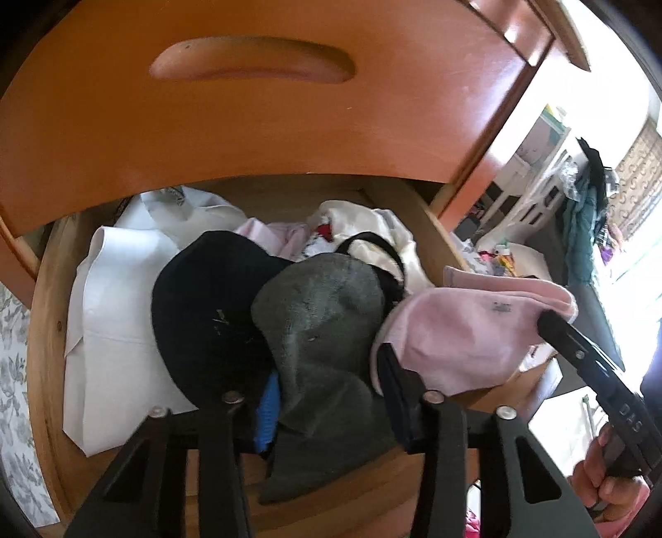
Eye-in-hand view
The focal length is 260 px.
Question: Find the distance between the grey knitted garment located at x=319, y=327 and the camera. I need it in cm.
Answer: 11.5 centimetres

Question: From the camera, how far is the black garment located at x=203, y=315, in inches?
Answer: 4.4 inches

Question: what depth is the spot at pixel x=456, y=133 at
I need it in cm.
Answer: 15.5 centimetres

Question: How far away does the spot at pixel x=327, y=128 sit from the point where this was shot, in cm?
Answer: 12.7 centimetres

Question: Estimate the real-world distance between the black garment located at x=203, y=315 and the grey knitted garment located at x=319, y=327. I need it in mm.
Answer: 57 millimetres

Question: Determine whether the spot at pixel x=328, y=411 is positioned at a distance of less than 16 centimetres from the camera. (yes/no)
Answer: yes

